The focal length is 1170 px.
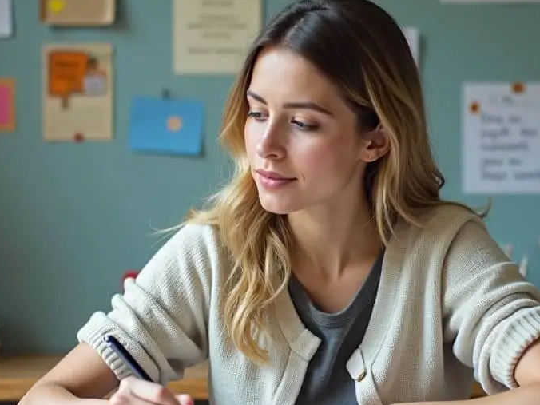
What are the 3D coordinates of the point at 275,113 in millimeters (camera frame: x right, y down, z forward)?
(8, -124, 1624)

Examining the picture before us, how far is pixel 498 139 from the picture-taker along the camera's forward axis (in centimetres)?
262

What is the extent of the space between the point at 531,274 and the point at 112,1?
3.64ft

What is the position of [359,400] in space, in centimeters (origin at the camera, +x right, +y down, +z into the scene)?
(13, 28, 166)

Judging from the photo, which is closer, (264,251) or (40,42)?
(264,251)

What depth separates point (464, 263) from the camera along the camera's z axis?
5.59 feet

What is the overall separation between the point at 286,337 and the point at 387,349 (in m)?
0.15

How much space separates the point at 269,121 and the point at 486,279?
1.26 ft

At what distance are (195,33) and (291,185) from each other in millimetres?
1050

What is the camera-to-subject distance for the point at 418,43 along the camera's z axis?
261cm

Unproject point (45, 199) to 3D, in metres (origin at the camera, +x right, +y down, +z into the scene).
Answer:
(-0.49, -0.01, 2.61)

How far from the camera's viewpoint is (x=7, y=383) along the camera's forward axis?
7.19 ft

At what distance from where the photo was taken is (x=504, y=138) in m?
2.62

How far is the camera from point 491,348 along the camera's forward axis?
1601 mm

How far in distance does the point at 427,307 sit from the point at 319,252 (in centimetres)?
19

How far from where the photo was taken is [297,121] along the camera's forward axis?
5.35 feet

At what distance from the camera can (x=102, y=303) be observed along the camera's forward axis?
103 inches

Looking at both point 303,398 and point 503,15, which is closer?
point 303,398

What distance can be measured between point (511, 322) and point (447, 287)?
0.46 ft

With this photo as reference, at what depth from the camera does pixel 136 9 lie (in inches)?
103

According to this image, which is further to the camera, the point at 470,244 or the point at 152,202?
the point at 152,202
